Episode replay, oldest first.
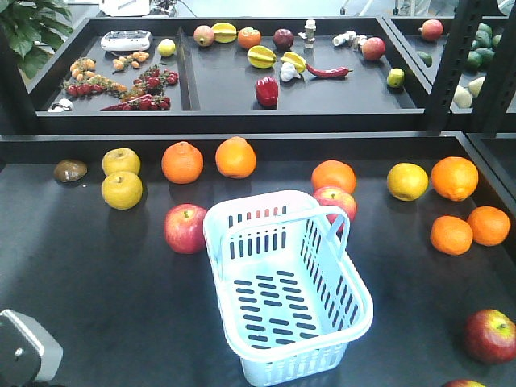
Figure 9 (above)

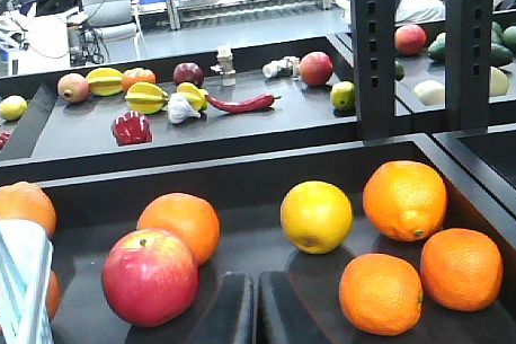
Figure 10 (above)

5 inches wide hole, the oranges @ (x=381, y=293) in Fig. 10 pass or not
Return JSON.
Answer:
{"estimate": true}
